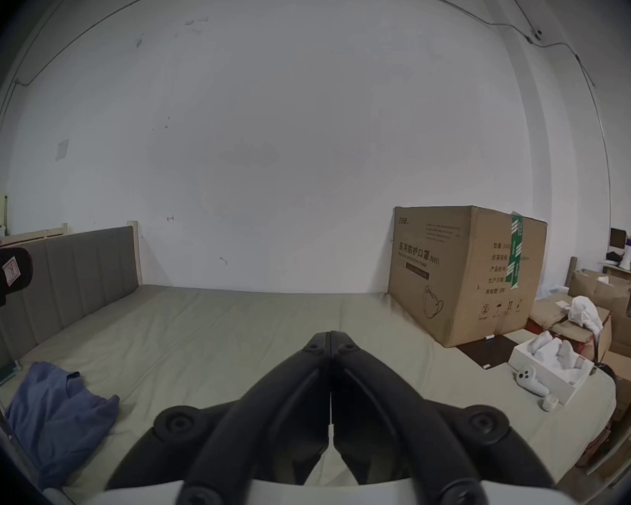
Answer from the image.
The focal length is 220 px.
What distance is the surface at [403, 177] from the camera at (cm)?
110.6
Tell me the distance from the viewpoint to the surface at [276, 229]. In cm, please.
112.1
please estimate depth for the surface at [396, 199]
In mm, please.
1132
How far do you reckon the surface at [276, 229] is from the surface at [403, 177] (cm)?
75.4
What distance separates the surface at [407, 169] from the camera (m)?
1.098
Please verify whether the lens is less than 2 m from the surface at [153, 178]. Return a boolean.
true
